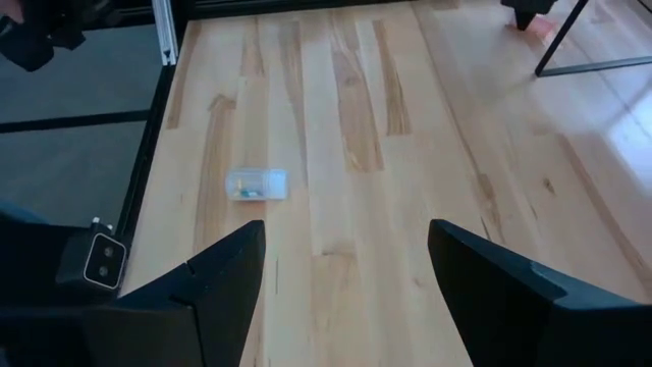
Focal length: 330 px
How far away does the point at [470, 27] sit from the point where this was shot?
approximately 49.8 centimeters

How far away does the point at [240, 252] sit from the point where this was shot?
approximately 8.0 centimeters

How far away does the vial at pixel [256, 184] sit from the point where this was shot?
approximately 34.5 centimeters

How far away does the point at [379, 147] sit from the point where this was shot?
approximately 38.8 centimeters

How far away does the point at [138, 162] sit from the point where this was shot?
approximately 39.2 centimeters

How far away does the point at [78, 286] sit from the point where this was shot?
approximately 27.3 centimeters

